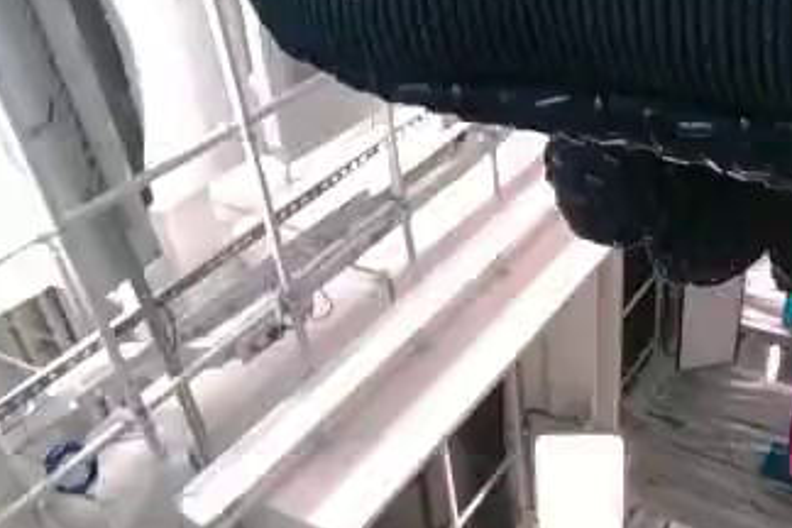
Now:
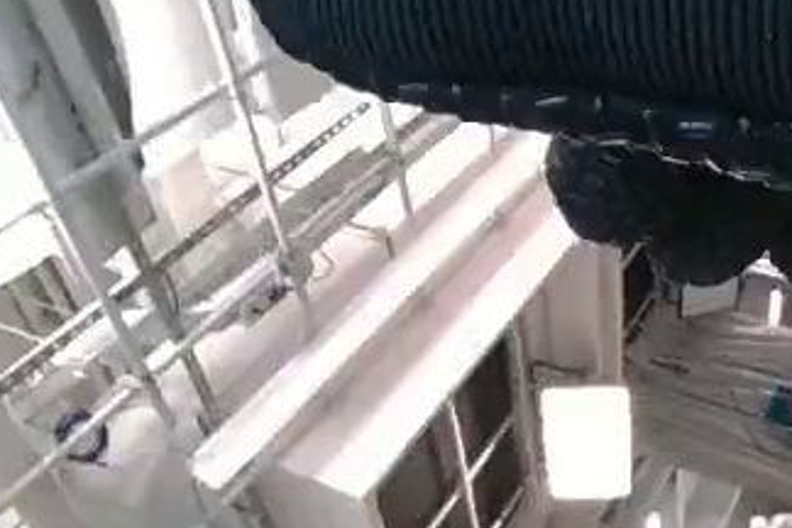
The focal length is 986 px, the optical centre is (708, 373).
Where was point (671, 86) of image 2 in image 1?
on the gripper
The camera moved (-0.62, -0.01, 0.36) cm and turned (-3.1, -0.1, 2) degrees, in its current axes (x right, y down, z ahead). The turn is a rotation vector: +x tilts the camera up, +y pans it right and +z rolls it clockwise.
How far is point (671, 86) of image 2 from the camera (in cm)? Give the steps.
Match in image 1: it moves with the camera, so can't triangulate
Depth by eye ≈ 7.5 cm
